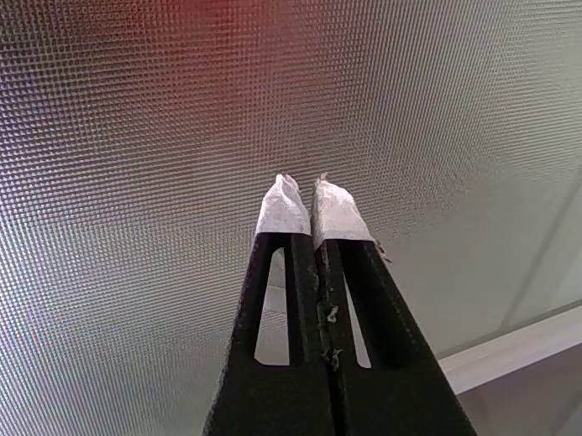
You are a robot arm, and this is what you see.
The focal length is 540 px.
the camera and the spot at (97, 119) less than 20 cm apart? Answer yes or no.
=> yes
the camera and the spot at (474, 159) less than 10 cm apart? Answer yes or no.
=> no
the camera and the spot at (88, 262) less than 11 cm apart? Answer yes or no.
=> no
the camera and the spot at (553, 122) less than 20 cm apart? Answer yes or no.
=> no
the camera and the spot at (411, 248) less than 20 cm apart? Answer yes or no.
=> no
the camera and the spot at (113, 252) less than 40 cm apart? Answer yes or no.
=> yes
